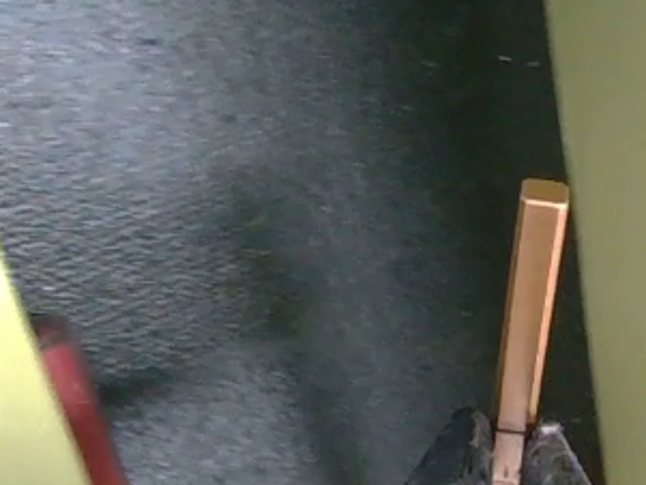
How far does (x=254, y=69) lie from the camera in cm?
17.4

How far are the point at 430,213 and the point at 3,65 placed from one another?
0.082 metres

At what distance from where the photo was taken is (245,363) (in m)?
0.183

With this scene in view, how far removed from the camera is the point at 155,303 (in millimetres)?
173

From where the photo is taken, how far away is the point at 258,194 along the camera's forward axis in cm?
17.8

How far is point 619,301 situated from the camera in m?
0.205

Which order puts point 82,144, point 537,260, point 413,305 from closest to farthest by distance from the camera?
1. point 537,260
2. point 82,144
3. point 413,305

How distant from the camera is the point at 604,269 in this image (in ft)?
0.675

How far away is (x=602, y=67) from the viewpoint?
0.186 metres

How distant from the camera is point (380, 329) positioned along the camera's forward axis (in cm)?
19.3

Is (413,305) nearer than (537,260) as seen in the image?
No

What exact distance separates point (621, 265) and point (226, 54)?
9.4 centimetres

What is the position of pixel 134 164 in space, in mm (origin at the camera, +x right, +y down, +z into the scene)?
(-31, -13, 168)

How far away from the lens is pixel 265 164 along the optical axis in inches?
7.01

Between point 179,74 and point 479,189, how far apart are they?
0.066m

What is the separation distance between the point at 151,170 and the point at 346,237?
3.9 centimetres

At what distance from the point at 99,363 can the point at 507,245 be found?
0.088 meters

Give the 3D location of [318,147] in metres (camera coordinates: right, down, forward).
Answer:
(0.000, -0.018, 0.181)

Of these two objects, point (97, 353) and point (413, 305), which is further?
point (413, 305)

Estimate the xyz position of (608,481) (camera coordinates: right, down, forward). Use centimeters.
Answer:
(7.5, 6.3, 23.2)

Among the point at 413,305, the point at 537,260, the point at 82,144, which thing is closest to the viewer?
the point at 537,260

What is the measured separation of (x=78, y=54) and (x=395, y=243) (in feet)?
0.222
